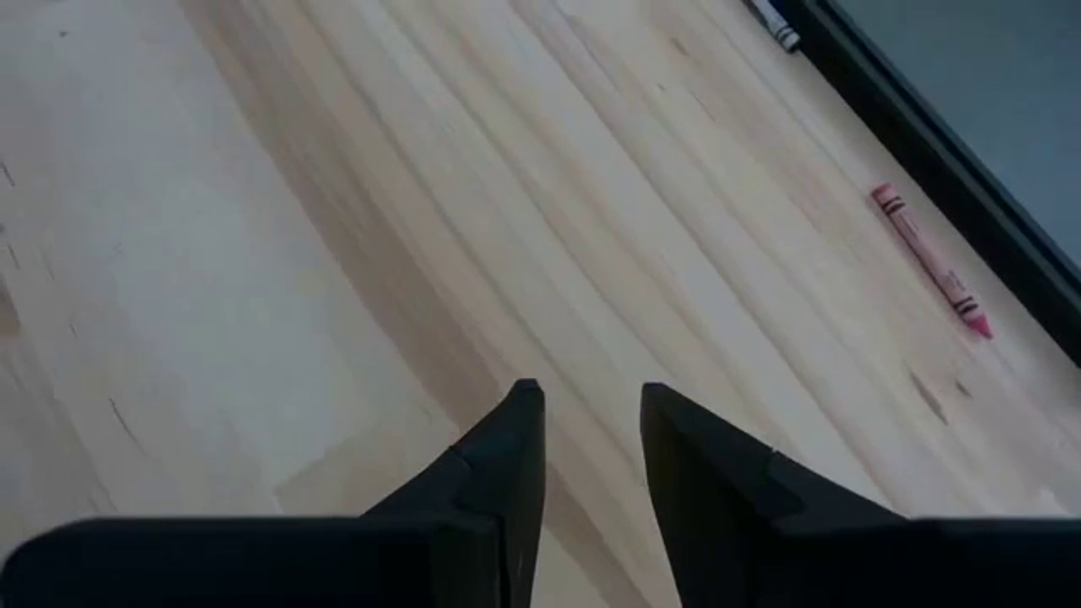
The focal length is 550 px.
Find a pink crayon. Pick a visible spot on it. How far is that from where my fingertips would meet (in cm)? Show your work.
Where the fingertips would meet: pixel (600, 402), depth ≈ 10.9 cm
Pink crayon: pixel (890, 203), depth ≈ 28.1 cm
Forward = object depth − fingertip depth = 28.1 − 10.9 = 17.2 cm
Right of the fingertips ≈ 16.6 cm
Down from the fingertips ≈ -7.2 cm
Straight-line distance = √(forward² + right² + down²) = √(17.2² + 16.6² + (-7.2)²) = 25.0 cm
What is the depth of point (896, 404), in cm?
25.1
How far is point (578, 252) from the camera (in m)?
0.250
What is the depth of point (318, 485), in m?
0.205
